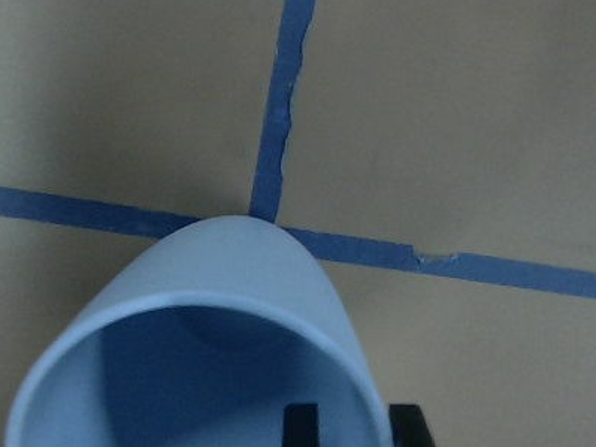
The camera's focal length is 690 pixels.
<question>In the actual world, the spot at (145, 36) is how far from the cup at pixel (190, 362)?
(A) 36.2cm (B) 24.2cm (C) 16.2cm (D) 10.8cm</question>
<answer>D</answer>
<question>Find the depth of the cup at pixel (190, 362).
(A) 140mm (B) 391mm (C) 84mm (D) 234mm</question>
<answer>D</answer>
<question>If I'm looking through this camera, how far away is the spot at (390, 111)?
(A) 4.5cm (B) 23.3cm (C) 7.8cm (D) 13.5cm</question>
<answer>B</answer>
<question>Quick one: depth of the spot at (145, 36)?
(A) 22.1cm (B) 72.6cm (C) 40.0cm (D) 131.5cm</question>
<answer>A</answer>
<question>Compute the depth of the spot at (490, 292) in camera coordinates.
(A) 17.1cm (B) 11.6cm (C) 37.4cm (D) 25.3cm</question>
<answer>D</answer>
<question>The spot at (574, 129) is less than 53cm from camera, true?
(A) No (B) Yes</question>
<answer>B</answer>
